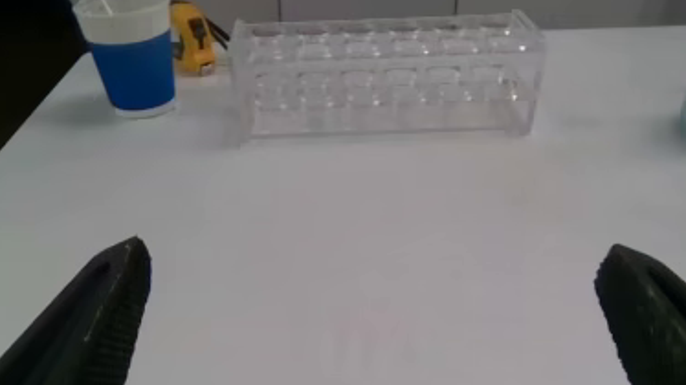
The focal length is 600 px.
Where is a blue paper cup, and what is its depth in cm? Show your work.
Location: (127, 35)
Endpoints: (96, 65), (169, 41)
Span in pixels = √((169 - 96)² + (65 - 41)²) = 77 px
Real span ≈ 6.4 cm
Distance from the camera = focal length × real span / span in pixels = 600 × 6.4 / 77 = 49.9 cm
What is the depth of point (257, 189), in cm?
42.6
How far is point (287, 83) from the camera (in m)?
0.460
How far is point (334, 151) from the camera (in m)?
0.464
